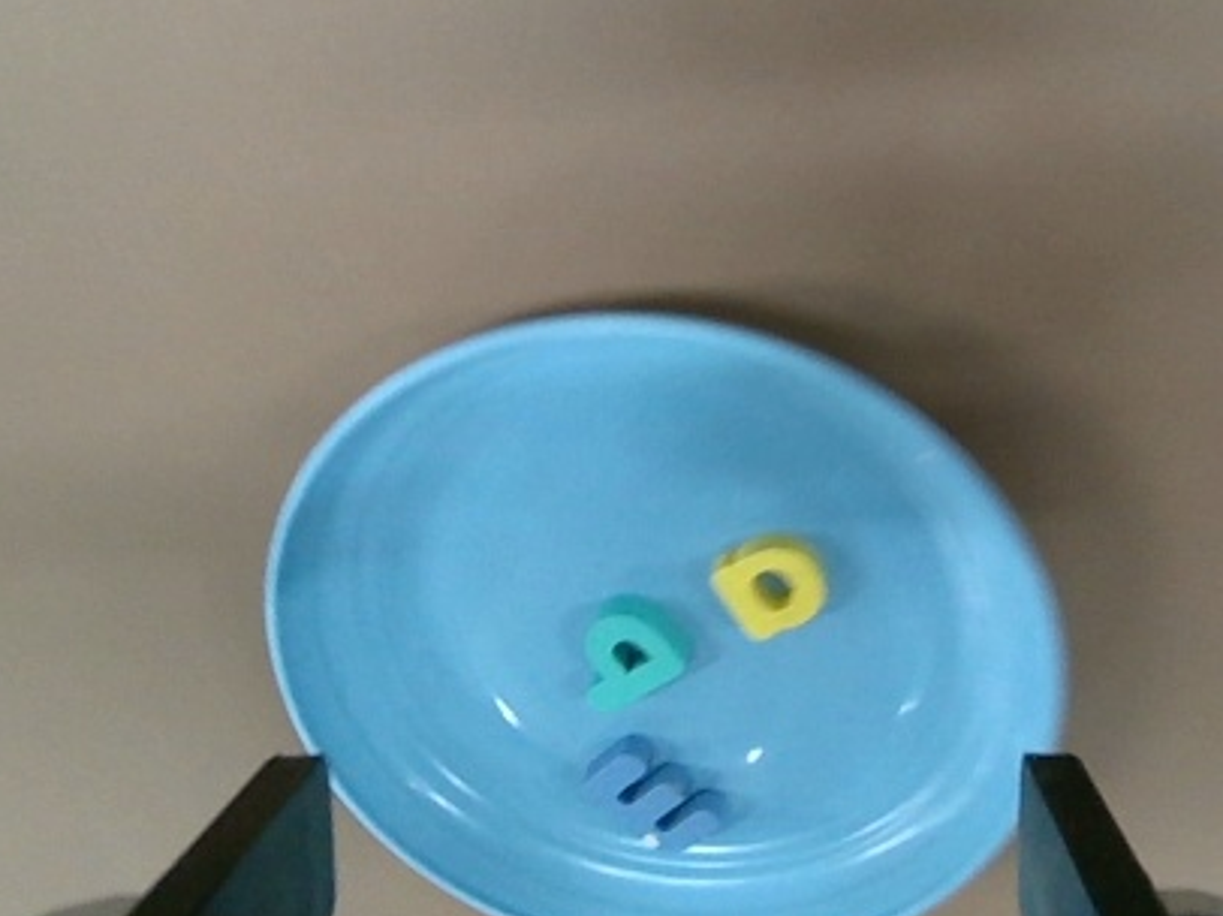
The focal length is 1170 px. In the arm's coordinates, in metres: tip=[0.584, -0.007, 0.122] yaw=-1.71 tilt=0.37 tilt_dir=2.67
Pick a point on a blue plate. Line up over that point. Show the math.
Blue plate: at (558, 468)
Spot straight below the gripper: (766, 402)
Error right in the image ~ -0.052 m
Error up in the image ~ -0.022 m
Image right, in the arm's axes = (cos(yaw), sin(yaw)) = (cos(-1.71), sin(-1.71)) = (-0.139, -0.990)
Image up, in the arm's axes = (-sin(yaw), cos(yaw)) = (0.990, -0.139)
Move = error right * image right + error up * image up = -0.052 * (-0.139, -0.990) + (-0.022) * (0.990, -0.139) = (-0.015, 0.055) m
Goal = tip + move = (0.584, -0.007) + (-0.015, 0.055) = (0.569, 0.048) m
Length of the move = sqrt((-0.015)**2 + 0.055**2) = 0.057 m
Already lined up (within 0.02 m)? 0.057 >= 0.02, so no
